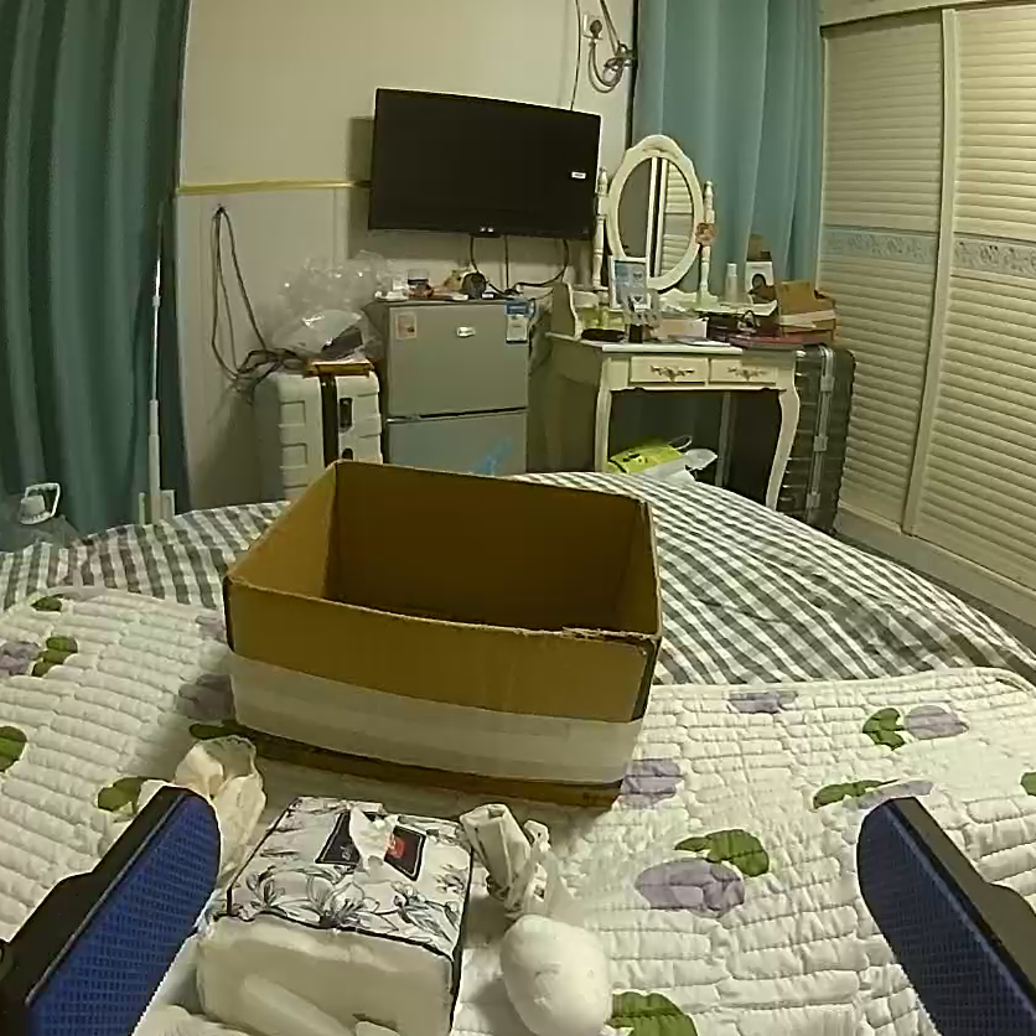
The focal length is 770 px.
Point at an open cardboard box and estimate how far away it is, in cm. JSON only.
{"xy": [446, 630], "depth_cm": 34.9}
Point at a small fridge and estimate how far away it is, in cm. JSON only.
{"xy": [452, 388], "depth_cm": 194.8}
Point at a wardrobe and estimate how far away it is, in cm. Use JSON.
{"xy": [1016, 289], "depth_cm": 189.3}
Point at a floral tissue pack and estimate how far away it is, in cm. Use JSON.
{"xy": [347, 908], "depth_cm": 22.3}
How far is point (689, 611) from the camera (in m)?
0.581
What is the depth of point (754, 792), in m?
0.400
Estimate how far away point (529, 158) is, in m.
2.093
